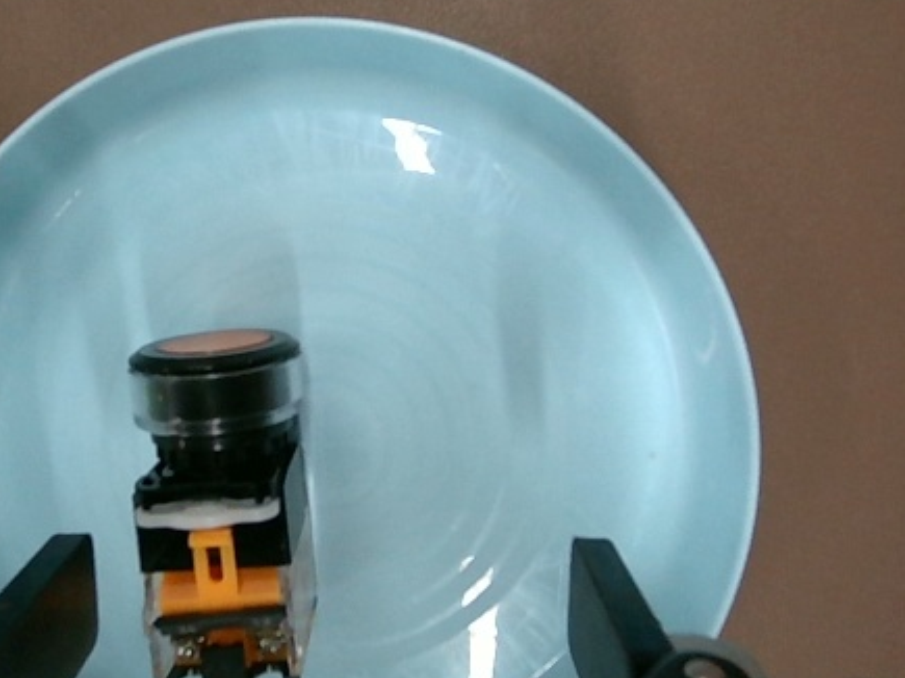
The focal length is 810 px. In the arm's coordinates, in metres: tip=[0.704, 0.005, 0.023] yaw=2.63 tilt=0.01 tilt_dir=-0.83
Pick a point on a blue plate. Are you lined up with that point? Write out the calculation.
Blue plate: pixel (508, 308)
Where the gripper would land: (339, 537)
Error right in the image ≈ 0.039 m
Error up in the image ≈ 0.053 m
Image right, in the arm's axes = (cos(yaw), sin(yaw)) = (cos(2.63), sin(2.63)) = (-0.872, 0.490)
Image up, in the arm's axes = (-sin(yaw), cos(yaw)) = (-0.490, -0.872)
Move = error right × image right + error up × image up = 0.039 × (-0.872, 0.490) + 0.053 × (-0.490, -0.872) = (-0.060, -0.027) m
Goal = tip + move = (0.704, 0.005) + (-0.060, -0.027) = (0.644, -0.022) m
Distance to move = √((-0.060)² + (-0.027)²) = 0.066 m
Lined up (within 0.02 m)? 0.066 ≥ 0.02, so no
